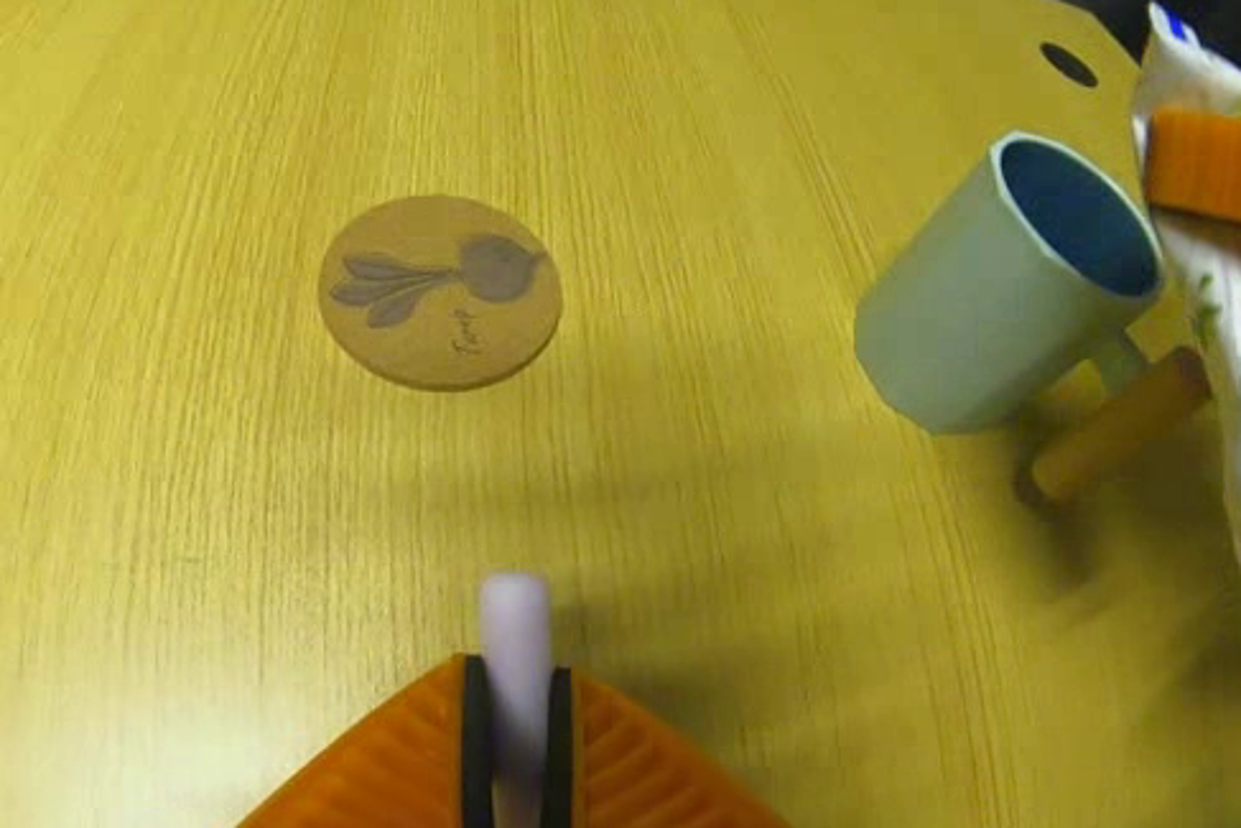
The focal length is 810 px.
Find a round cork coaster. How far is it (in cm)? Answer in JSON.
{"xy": [434, 284], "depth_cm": 26.6}
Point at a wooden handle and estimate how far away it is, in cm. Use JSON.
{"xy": [1079, 457], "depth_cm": 21.7}
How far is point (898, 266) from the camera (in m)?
0.257
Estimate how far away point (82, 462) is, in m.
0.209
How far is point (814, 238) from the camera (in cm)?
31.4
